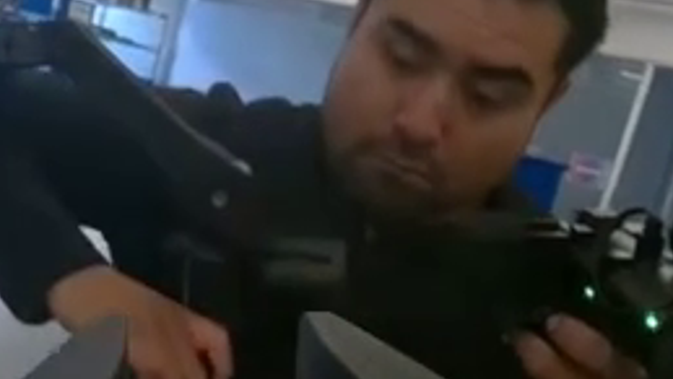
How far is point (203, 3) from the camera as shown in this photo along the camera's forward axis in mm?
5348

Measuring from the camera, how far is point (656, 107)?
16.795 ft

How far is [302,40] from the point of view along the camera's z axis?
208.08 inches

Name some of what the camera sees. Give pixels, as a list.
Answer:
- person [456, 224]

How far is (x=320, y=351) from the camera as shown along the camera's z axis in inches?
3.78

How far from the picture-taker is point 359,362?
0.09 meters
